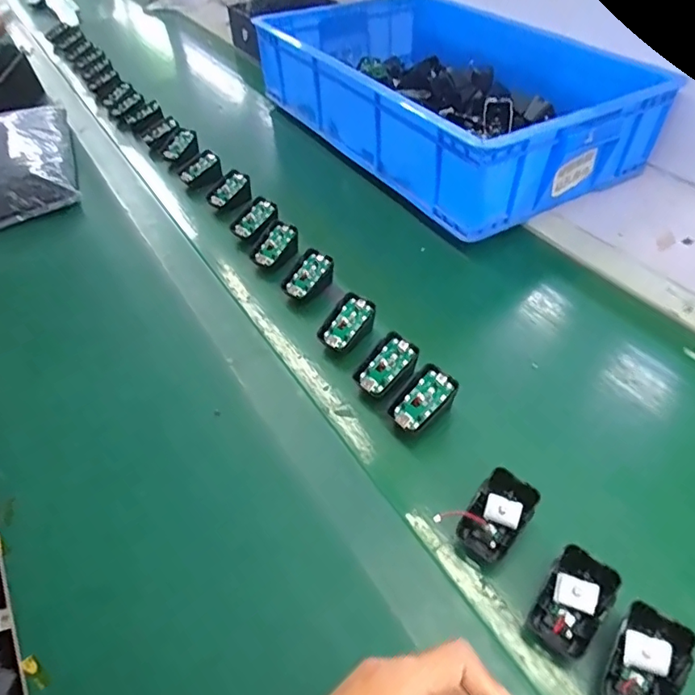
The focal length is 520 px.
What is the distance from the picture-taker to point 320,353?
23.61 inches

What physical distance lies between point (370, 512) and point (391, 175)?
52.0 cm

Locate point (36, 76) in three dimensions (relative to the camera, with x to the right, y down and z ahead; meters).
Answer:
(-0.658, -0.575, 1.104)

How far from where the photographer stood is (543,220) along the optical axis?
2.352 feet

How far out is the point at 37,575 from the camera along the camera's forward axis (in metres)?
0.45

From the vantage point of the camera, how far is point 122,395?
0.53 meters

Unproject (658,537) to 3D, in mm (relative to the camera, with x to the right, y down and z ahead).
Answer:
(342, 209, 571)

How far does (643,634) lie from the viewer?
1.192 feet

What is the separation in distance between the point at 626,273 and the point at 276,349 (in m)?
0.44

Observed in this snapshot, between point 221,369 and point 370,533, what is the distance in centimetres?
23.4

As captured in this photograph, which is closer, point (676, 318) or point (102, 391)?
point (102, 391)

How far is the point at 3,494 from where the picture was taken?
0.50 meters

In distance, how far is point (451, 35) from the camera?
1023 millimetres

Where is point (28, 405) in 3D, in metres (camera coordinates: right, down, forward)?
(-0.319, 0.058, 0.532)

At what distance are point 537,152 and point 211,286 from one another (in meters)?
0.45

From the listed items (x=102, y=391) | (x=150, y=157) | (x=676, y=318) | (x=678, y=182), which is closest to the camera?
(x=102, y=391)

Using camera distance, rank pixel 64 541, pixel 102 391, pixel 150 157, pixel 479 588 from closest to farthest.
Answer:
pixel 479 588 → pixel 64 541 → pixel 102 391 → pixel 150 157

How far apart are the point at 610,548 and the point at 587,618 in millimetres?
245

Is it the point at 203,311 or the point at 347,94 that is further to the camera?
the point at 347,94

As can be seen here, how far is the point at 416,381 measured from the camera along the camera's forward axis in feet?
1.70

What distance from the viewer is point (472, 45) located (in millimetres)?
1035

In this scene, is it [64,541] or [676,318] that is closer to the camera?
[64,541]

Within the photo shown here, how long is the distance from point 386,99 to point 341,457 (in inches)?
20.29
